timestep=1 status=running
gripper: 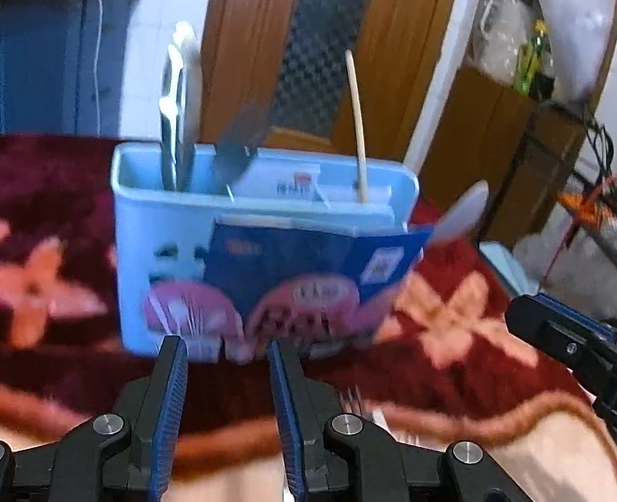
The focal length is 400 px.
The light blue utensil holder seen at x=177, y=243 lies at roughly 0.180 meters from the camera.
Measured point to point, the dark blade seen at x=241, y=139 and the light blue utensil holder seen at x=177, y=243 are 0.077 meters apart.
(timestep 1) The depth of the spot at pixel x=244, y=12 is 1.208 meters.
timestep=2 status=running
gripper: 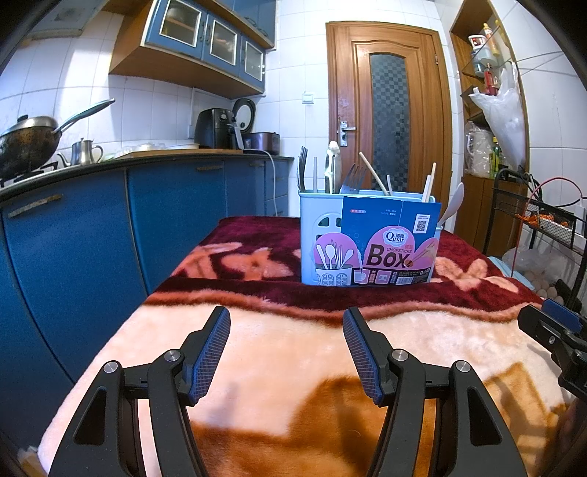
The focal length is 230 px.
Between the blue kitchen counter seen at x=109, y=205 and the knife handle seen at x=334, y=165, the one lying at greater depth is the blue kitchen counter.
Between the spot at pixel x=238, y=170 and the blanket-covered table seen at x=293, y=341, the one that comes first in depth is the blanket-covered table seen at x=293, y=341.
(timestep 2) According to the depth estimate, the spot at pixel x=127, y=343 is 0.157 meters from the camera.
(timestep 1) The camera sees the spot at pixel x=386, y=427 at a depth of 0.218 meters.
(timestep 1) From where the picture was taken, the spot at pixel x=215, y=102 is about 1.388 meters away.
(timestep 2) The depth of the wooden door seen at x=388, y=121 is 1.206 meters.
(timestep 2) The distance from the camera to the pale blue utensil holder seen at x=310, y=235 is 0.254 meters.
